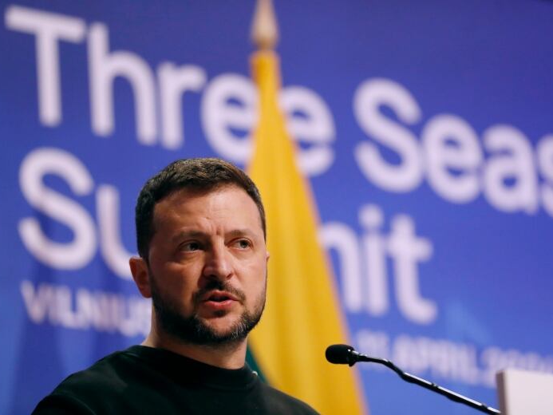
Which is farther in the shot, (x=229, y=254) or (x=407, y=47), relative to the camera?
(x=407, y=47)

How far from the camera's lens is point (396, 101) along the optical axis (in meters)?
10.0

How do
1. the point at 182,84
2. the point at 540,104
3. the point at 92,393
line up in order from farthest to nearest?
the point at 540,104 > the point at 182,84 > the point at 92,393

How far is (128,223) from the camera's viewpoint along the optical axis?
8417 mm

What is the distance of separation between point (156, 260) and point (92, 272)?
246cm

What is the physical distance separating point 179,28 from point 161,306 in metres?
3.63

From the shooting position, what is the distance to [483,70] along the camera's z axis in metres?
10.7

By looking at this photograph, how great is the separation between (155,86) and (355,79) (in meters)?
1.29

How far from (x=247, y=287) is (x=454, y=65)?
16.4ft

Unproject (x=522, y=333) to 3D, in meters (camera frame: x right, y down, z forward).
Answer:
(1.05, 0.54, 9.88)

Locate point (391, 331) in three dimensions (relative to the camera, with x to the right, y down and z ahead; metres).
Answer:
(0.46, 0.50, 9.22)

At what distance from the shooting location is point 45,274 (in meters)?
7.93

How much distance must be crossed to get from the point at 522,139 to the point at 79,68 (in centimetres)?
272

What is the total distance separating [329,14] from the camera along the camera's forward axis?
396 inches

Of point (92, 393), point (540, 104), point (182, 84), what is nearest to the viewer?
point (92, 393)

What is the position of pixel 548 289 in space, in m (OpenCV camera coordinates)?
(1.21, 0.36, 10.23)

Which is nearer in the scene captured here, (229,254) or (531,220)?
(229,254)

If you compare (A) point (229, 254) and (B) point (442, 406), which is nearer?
(A) point (229, 254)

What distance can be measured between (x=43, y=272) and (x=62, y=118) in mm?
688

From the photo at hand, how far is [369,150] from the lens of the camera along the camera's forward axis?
972cm

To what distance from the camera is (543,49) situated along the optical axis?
11.1m

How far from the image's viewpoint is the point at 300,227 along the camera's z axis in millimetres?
9398

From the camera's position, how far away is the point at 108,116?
857cm
